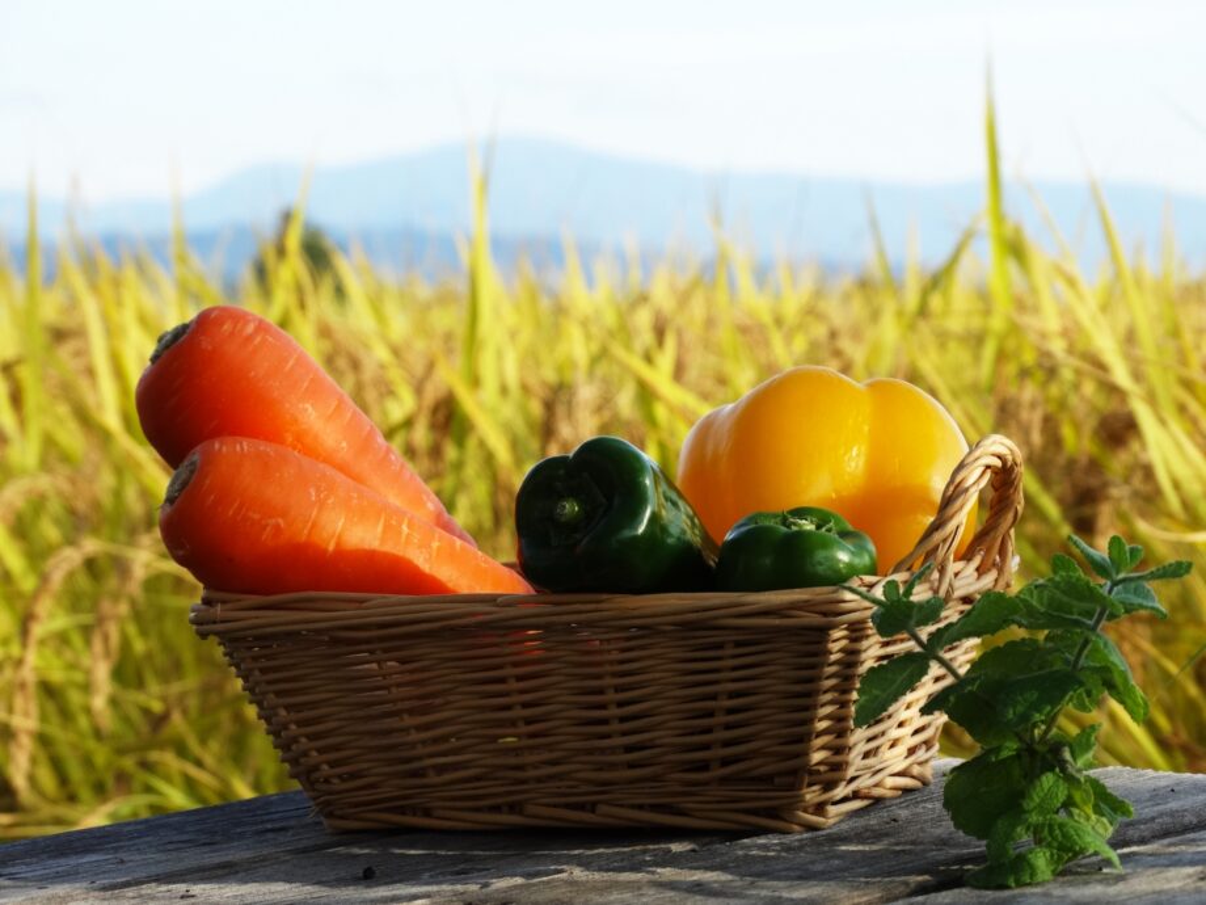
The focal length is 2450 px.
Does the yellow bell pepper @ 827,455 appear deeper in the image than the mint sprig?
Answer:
Yes
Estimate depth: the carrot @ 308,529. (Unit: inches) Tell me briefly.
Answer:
Close to 30.5 inches.
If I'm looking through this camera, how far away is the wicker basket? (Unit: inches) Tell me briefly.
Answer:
Close to 28.3 inches.
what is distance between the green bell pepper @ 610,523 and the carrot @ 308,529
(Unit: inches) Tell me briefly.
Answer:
Just about 4.2 inches.
